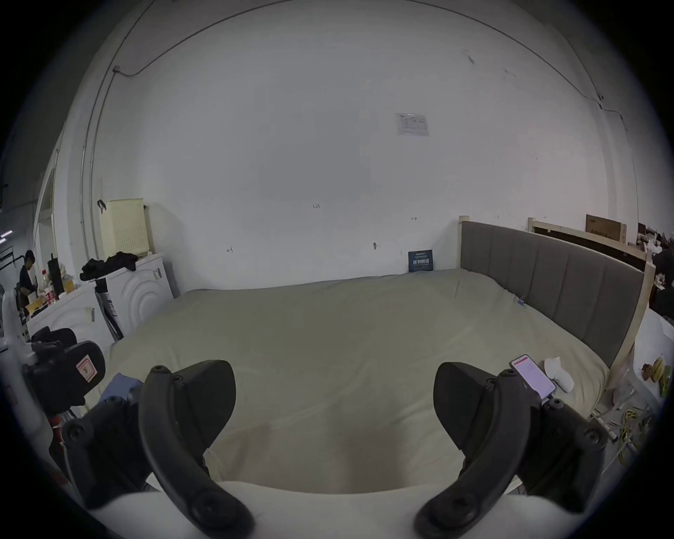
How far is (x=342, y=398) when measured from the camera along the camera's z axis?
1.354ft

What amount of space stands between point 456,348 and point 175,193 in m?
1.89

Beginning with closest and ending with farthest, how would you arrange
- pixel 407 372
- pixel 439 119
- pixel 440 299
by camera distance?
pixel 407 372 → pixel 440 299 → pixel 439 119

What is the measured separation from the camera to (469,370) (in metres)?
0.07

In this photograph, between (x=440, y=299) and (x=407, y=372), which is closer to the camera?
(x=407, y=372)

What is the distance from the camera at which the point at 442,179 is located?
1.11m

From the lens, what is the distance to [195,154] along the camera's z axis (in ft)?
3.44

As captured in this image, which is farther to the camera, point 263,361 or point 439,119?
point 439,119

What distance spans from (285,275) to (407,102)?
144.0 centimetres

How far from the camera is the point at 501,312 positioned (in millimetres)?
578

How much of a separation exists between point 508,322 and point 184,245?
6.416 feet

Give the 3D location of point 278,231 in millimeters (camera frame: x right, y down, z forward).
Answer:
(-368, -242, 1217)

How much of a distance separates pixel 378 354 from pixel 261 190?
113.0cm

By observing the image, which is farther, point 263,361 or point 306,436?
point 263,361

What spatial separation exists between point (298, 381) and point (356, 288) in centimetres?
65.7

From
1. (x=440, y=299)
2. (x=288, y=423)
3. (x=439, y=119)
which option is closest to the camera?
(x=288, y=423)

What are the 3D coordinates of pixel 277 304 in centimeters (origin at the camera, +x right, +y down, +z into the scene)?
(-29.5, 17.1, 95.4)

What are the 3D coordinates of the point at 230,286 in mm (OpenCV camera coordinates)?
(-779, 118, 1321)

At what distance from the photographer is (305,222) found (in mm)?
1201

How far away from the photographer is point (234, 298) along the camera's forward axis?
3.498ft

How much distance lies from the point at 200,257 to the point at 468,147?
6.899ft

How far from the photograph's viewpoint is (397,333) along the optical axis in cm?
63.3

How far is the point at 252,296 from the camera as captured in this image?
108.4cm
